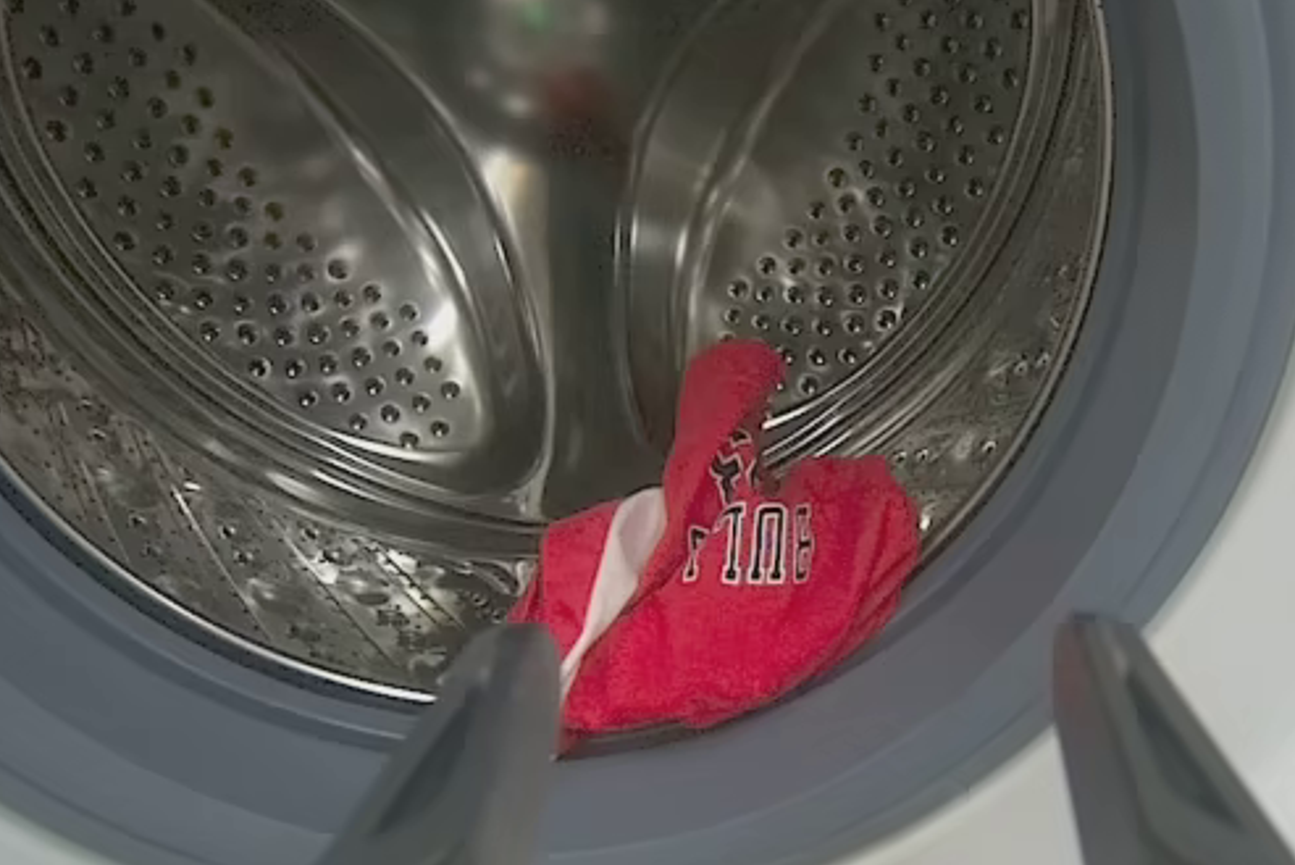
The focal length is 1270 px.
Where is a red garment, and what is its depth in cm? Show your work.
Pixel: (749, 584)
Edges: (626, 500), (807, 680)
Apparent size = √((807 − 626)² + (680 − 500)²) = 255 px
Real size ≈ 7.5 cm
Depth = focal length × real size / apparent size = 1270 × 7.5 / 255 = 37.4 cm
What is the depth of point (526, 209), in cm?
59.6
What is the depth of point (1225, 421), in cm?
28.8
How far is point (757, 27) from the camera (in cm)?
56.0
